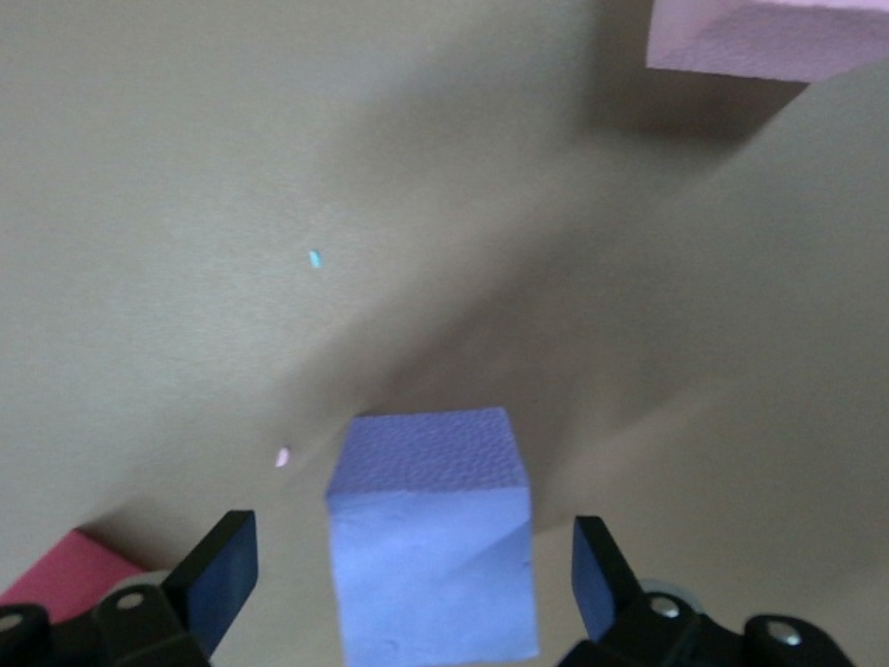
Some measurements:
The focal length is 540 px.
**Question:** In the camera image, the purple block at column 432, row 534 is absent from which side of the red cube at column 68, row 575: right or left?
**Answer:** Left.

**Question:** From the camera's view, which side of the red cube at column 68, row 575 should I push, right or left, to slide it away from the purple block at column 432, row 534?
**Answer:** Right.

